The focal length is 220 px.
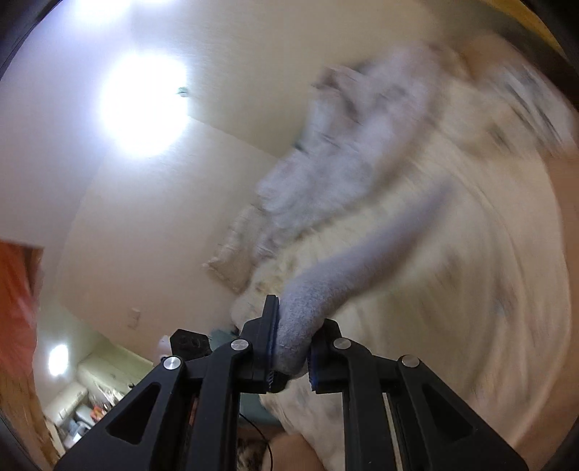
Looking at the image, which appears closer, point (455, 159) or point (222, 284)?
point (455, 159)

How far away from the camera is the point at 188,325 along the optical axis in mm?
1518

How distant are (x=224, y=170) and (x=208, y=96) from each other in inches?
25.52

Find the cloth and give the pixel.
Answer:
(347, 268)

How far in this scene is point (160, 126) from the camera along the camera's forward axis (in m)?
1.577

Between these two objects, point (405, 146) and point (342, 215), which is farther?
point (342, 215)

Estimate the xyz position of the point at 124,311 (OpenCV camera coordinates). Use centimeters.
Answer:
(-131.7, 56.1, 135.4)

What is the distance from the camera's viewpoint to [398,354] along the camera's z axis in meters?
0.343

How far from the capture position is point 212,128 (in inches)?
69.25

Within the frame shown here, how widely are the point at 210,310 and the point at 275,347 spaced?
5.563 feet

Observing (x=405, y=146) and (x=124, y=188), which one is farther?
(x=124, y=188)

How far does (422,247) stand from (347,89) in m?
0.820

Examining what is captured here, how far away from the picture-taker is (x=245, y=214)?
66.38 inches

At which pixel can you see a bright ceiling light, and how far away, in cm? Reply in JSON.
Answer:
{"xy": [143, 105], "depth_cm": 146.2}

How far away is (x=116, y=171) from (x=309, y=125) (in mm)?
1642

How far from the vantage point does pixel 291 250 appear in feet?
3.963

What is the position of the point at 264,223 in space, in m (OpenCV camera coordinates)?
(-0.178, -0.133, 1.612)

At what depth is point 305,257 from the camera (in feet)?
3.272

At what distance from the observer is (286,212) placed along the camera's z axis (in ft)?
3.873
